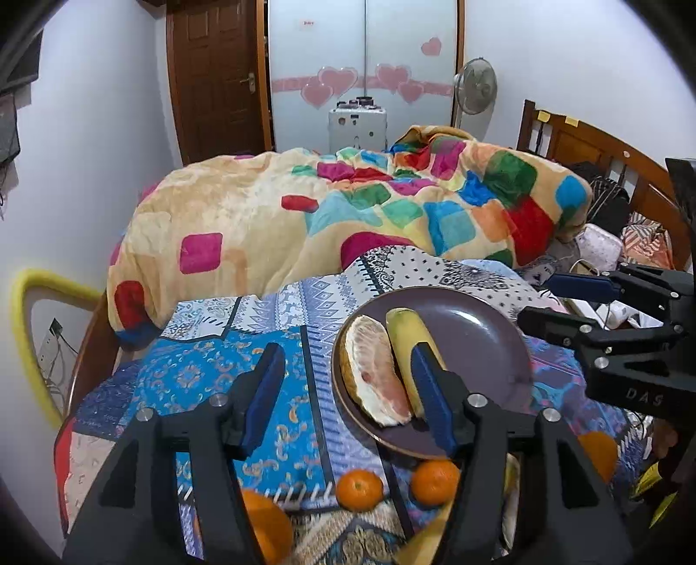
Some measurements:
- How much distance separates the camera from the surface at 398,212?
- 0.543 metres
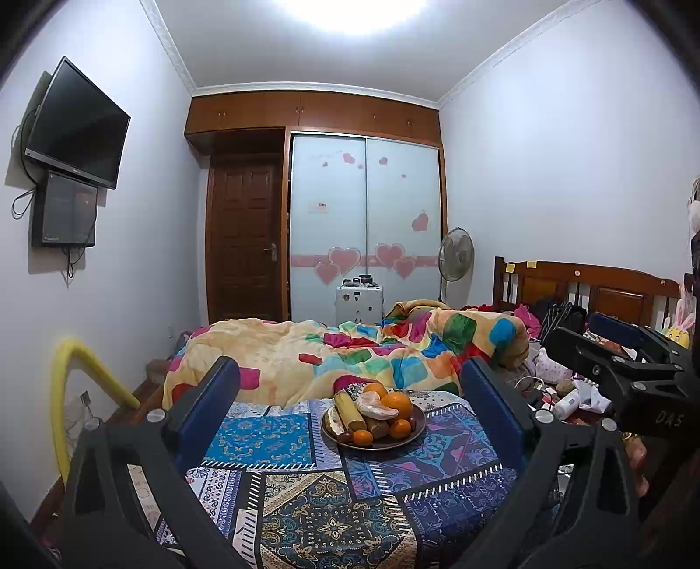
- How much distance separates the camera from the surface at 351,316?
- 2.014 metres
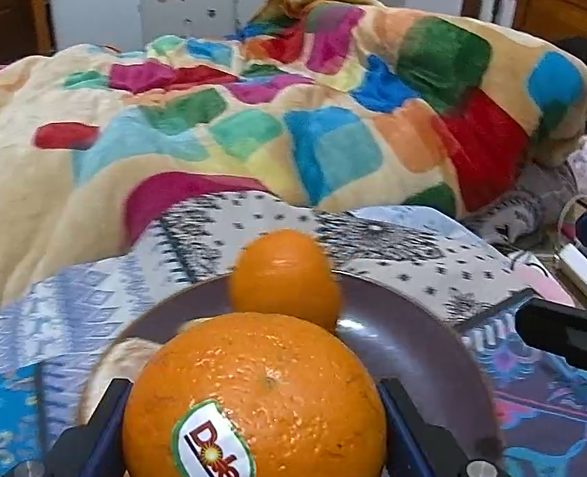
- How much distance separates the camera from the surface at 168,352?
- 0.094 metres
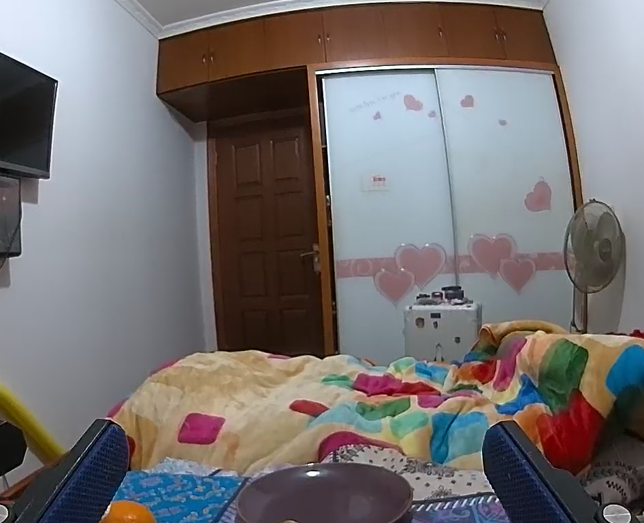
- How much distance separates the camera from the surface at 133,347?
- 2.079 metres
